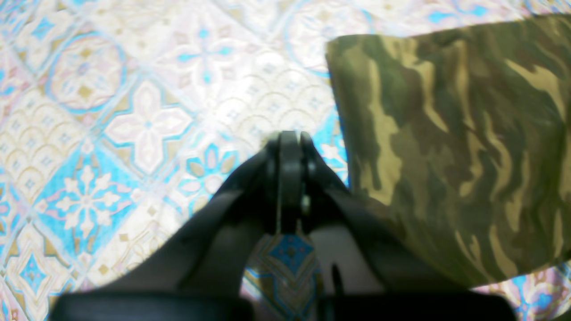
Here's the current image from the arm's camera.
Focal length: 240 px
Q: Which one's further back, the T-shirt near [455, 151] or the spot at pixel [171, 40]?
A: The spot at pixel [171, 40]
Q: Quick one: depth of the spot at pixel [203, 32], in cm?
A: 24.3 cm
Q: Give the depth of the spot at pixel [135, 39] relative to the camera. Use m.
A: 0.246 m
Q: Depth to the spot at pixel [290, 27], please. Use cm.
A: 23.8 cm
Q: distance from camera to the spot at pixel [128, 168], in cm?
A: 22.9 cm
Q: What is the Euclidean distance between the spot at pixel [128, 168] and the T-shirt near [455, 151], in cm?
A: 29.3 cm
